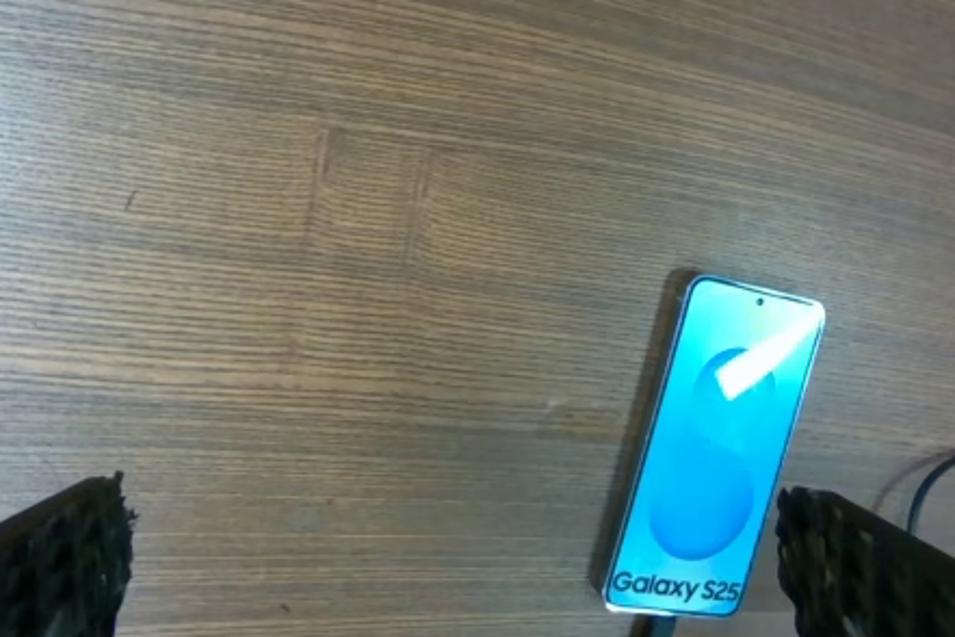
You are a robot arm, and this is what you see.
[request] Measure the sideways offset of the phone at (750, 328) from the jaws.
[reply] Right: 11.8 cm.
[request] What's the remaining forward stroke to the phone?
[reply] Approx. 18.4 cm.
